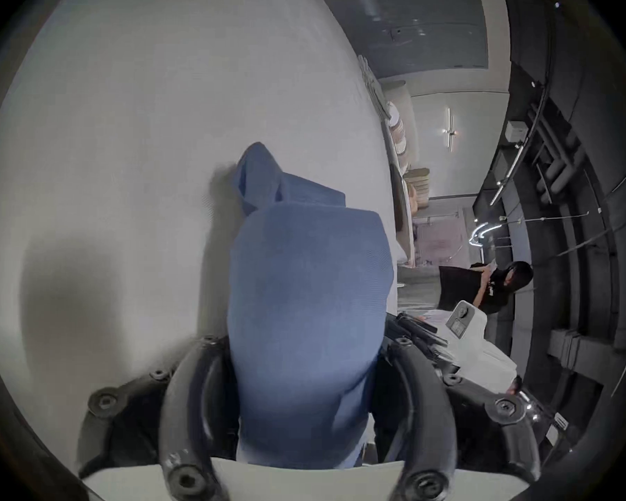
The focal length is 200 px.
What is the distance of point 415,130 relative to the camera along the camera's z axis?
104.03 inches

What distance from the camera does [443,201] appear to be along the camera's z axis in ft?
16.86

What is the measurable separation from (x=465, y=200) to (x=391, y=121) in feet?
14.96

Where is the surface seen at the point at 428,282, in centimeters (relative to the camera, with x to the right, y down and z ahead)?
(91.7, 25.9, 138.6)

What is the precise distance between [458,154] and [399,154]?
1.77 m

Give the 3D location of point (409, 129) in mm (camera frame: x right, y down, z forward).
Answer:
(1601, -1998, 2625)

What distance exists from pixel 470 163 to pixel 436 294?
400.2 cm

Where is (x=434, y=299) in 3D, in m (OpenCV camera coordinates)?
(0.943, 0.382, 1.315)

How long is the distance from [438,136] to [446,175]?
1454mm

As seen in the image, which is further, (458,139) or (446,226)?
(446,226)

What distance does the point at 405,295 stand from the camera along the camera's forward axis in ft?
4.88

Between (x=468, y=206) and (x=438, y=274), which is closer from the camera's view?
(x=438, y=274)

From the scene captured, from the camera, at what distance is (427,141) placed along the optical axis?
9.901 feet

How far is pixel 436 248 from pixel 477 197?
237.0 cm

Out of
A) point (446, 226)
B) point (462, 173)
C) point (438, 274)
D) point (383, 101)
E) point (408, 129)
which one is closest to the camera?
point (383, 101)

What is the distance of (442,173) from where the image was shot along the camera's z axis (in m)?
3.85

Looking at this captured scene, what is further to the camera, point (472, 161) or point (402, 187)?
point (472, 161)

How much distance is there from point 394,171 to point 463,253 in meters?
5.48

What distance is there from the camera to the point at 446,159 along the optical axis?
3.37m

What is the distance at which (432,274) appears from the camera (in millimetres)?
1406

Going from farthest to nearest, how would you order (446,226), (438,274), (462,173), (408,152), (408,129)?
1. (446,226)
2. (462,173)
3. (408,152)
4. (408,129)
5. (438,274)

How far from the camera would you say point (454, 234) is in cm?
562.1

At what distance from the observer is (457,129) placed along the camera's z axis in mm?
2493
